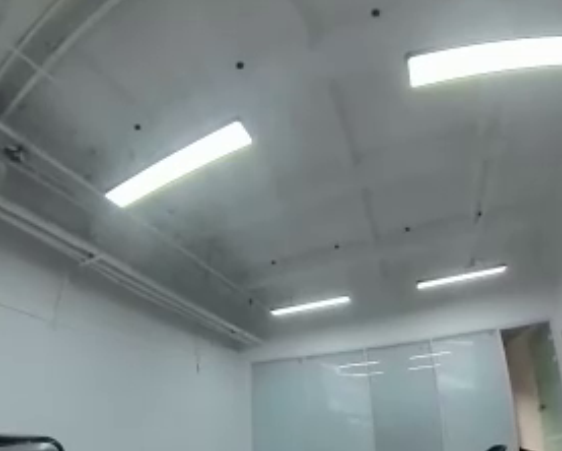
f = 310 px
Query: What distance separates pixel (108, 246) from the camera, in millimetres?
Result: 3035 mm
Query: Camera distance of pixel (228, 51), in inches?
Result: 88 in
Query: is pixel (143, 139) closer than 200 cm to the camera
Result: No
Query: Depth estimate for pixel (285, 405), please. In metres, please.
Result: 4.55 m
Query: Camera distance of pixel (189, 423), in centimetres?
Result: 329 cm
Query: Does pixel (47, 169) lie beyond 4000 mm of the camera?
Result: No
